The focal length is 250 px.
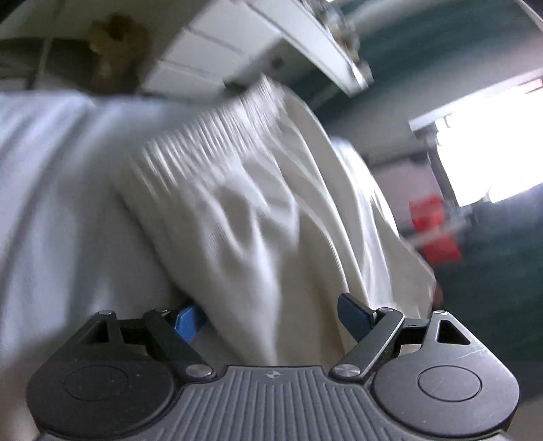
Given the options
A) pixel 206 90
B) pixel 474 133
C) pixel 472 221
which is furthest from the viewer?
pixel 474 133

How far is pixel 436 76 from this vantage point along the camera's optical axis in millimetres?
1183

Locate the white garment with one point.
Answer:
(258, 210)

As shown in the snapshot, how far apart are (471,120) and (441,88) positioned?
1.043 feet

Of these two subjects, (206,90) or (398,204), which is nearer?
(206,90)

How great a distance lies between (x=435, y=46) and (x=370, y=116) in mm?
765

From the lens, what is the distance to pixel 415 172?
1.470 metres

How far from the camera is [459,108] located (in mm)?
1237

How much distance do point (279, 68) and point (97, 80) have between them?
1.253 metres

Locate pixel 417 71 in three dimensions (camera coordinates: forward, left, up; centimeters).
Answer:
(122.5, -95.8, 110.5)

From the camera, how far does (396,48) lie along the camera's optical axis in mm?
1233

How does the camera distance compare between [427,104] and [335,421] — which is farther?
[427,104]

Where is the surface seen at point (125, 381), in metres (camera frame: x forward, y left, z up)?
(0.049, 0.038, -0.037)

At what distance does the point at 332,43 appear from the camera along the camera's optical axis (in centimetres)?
93.0

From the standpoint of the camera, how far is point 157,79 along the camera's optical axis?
2.641ft

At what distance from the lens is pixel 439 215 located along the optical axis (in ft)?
3.326

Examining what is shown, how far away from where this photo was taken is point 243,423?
0.140 ft

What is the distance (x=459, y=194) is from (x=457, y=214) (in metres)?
0.677
